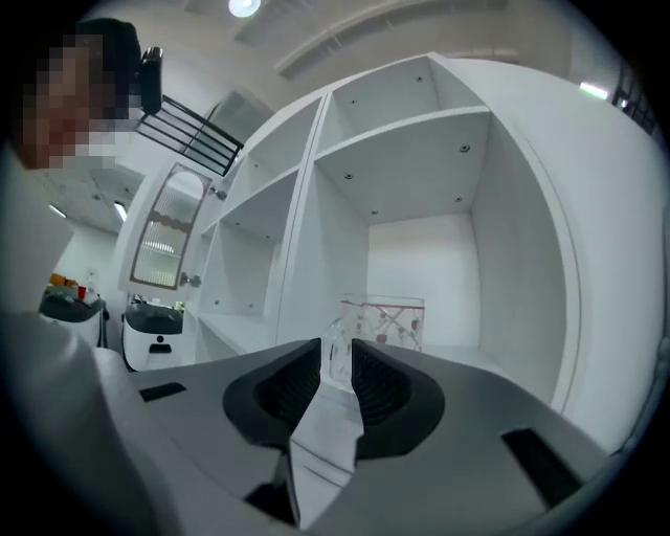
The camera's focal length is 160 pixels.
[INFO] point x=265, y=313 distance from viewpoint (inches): 22
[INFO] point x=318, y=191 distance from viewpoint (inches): 9
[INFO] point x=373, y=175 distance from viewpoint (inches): 9
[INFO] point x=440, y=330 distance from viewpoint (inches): 11
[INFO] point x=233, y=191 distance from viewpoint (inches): 19
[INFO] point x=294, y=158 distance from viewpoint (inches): 22
